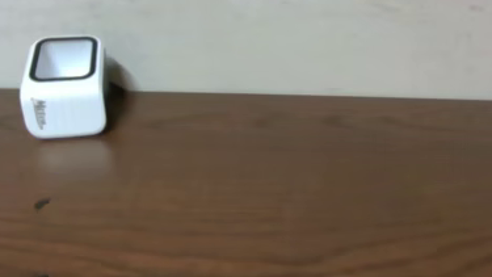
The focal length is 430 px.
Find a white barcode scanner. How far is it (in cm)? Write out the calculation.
Pixel: (63, 83)
Edges: (19, 89), (106, 85)
Span in the image = sqrt((106 - 19)^2 + (89 - 85)^2) = 87 px
True span: about 9.0 cm
Depth = focal length * true span / span in the image = 430 * 9.0 / 87 = 44.5 cm
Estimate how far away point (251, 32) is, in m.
0.570
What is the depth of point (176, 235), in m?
0.354
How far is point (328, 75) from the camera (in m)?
0.600
